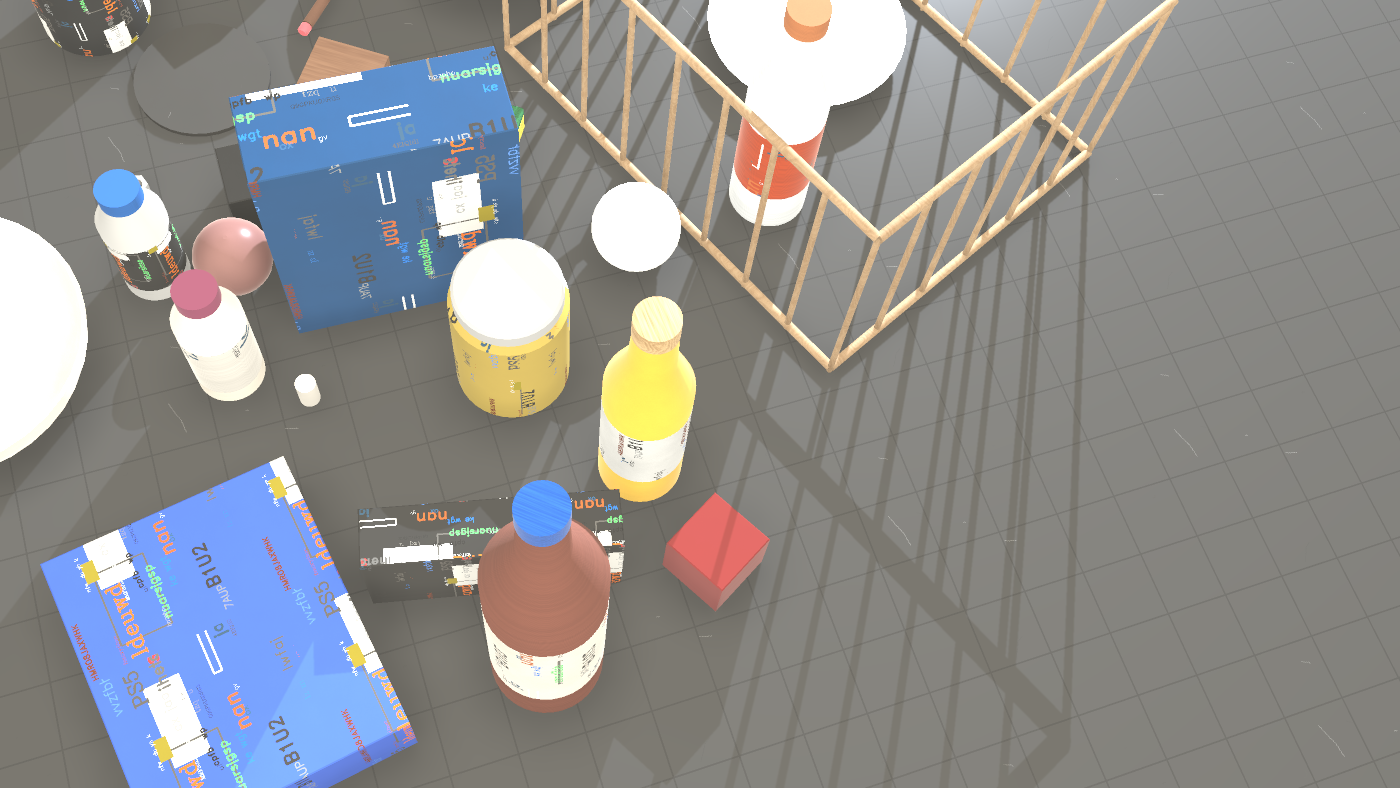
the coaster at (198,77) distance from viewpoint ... 121.8 cm
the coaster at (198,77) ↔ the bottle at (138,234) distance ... 20.6 cm
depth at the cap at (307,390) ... 109.6 cm
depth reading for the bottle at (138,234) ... 106.5 cm
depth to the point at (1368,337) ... 121.3 cm
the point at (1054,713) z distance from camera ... 107.2 cm
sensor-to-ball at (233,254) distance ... 110.3 cm
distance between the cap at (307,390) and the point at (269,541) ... 12.7 cm
